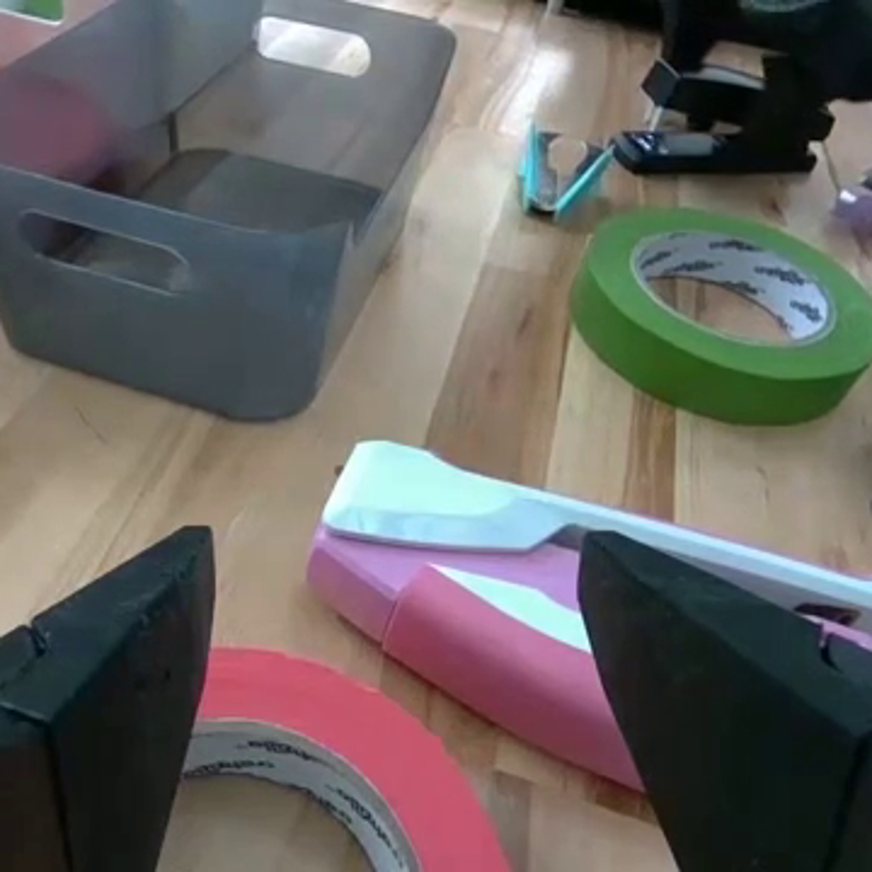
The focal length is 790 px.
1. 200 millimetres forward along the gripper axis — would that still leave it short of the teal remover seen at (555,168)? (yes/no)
Yes.
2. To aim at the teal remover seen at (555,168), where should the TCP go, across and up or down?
Right 115 millimetres and up 51 millimetres.
